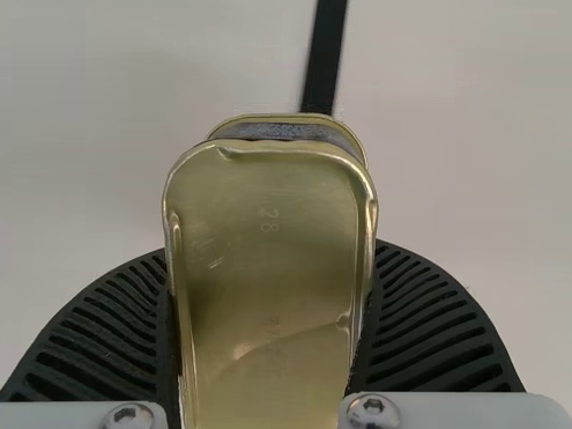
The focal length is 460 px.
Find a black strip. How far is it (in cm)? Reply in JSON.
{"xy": [324, 60], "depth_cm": 33.2}
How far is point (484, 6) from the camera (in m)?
0.361
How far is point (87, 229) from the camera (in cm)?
28.5
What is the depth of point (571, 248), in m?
0.322
